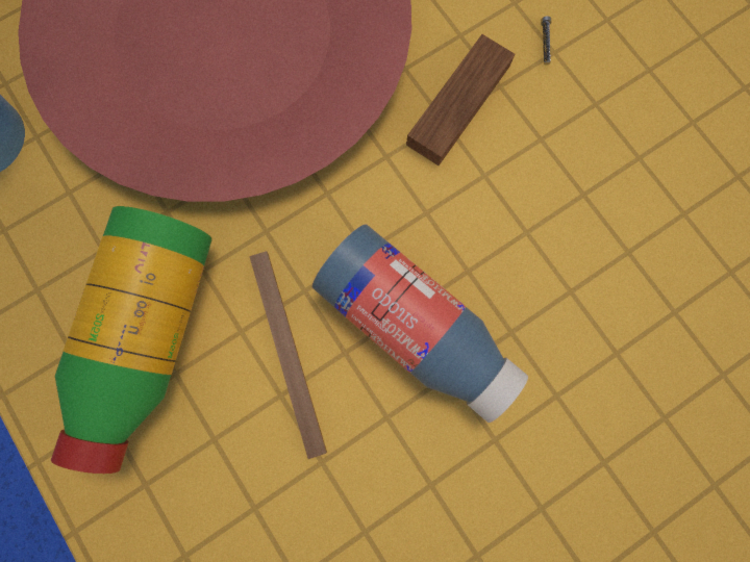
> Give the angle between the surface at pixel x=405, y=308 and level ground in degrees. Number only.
5
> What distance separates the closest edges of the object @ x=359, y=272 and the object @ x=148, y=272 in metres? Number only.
0.057
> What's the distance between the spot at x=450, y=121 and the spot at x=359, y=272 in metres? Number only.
0.109
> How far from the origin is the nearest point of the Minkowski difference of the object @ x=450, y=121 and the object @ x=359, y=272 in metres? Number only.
0.058
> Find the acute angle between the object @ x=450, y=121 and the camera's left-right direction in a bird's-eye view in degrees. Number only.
55
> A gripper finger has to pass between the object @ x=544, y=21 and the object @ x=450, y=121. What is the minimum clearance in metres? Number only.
0.019
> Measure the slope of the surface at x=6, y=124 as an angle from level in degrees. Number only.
84
